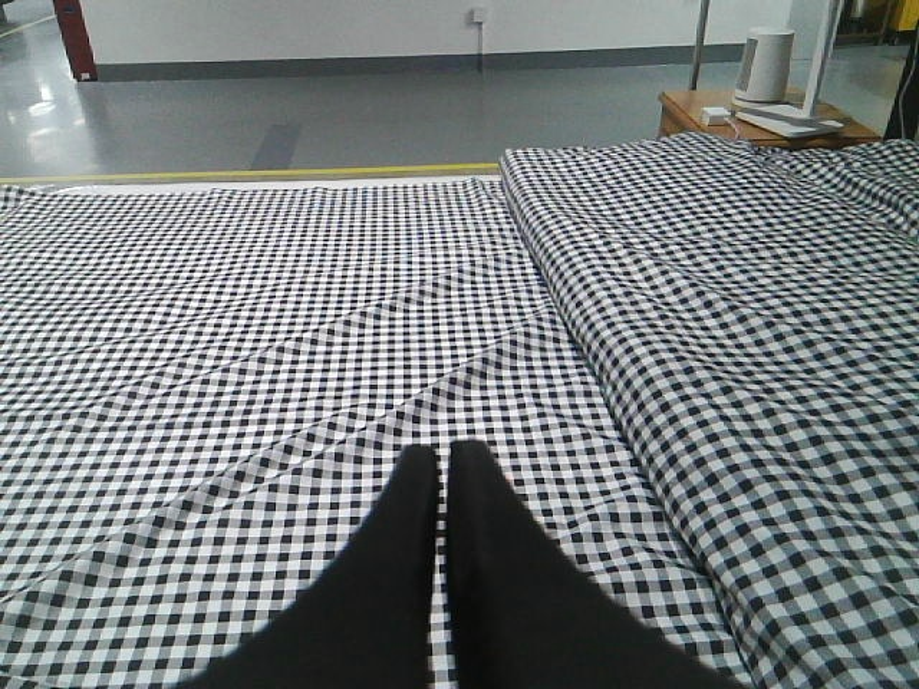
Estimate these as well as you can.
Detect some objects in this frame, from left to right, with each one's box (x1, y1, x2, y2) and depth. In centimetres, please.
black white checkered tablecloth: [0, 182, 748, 689], 86.2 cm
black white checkered tablecloth: [503, 135, 919, 689], 82.2 cm
white cylindrical object: [735, 27, 794, 103], 184.8 cm

